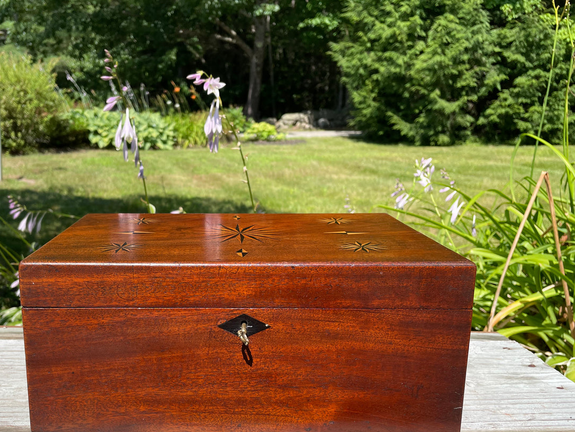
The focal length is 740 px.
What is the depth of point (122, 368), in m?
0.521
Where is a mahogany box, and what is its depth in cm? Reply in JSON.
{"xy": [245, 328], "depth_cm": 51.0}
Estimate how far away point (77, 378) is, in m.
0.522
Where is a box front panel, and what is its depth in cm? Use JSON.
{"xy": [248, 376], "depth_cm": 52.4}
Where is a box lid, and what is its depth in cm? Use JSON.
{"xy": [245, 263], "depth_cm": 49.7}
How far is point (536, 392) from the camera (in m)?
0.598
